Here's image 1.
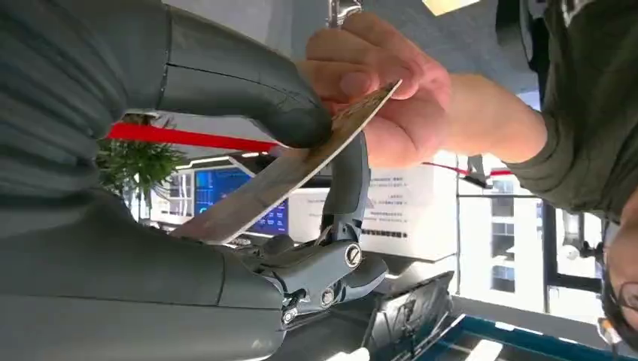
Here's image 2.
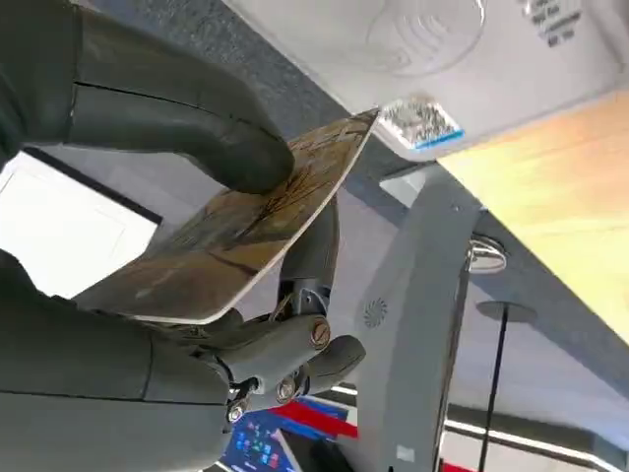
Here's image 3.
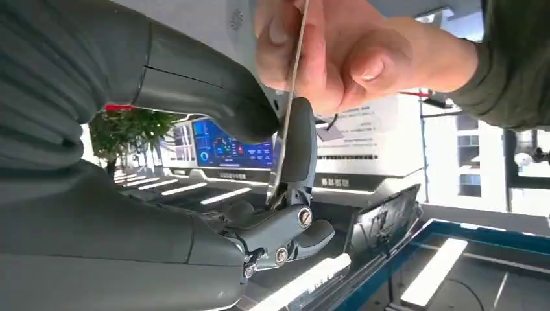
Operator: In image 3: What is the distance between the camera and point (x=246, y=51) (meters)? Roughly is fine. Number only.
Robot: 1.3
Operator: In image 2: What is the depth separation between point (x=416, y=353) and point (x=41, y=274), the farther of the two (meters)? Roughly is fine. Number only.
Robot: 1.1
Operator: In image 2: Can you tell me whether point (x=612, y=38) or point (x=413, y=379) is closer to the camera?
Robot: point (x=612, y=38)
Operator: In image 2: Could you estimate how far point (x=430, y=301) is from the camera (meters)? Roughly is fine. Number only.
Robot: 1.3
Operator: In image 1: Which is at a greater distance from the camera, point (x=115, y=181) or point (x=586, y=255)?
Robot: point (x=115, y=181)
